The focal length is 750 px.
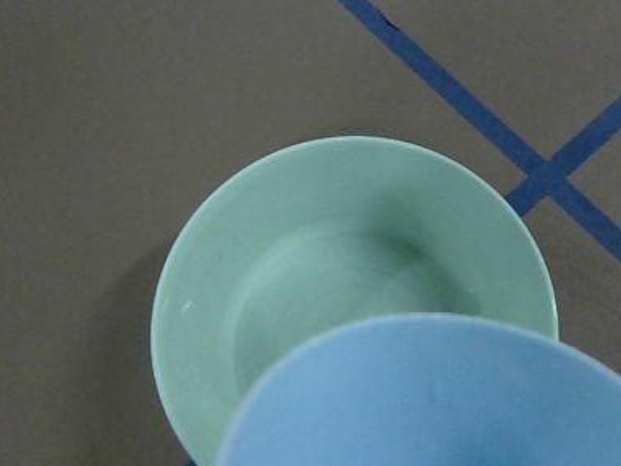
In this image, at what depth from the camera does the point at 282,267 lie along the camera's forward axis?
266mm

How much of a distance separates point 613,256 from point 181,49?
0.623 ft

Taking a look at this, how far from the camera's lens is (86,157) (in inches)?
11.67

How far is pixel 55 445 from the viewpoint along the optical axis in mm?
257

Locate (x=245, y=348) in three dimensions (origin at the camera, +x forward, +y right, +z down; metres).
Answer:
(0.257, -0.022, 0.039)

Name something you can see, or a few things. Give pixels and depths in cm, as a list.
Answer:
- pale blue cup (463, 465): 16.7 cm

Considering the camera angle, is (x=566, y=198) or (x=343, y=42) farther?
(x=343, y=42)

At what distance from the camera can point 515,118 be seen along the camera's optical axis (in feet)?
0.944

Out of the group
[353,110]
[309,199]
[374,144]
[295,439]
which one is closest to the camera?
[295,439]

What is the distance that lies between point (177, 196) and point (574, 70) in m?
0.166

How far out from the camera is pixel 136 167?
0.961ft

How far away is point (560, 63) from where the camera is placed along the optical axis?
29.5 centimetres

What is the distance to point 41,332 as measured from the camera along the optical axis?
0.272m

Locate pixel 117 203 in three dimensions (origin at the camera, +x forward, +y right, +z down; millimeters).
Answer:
(288, -73, -12)

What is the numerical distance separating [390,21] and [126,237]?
0.138 meters

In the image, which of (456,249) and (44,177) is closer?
(456,249)

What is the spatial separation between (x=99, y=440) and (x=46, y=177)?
0.103 m

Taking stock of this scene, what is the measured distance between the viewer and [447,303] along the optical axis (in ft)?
0.840
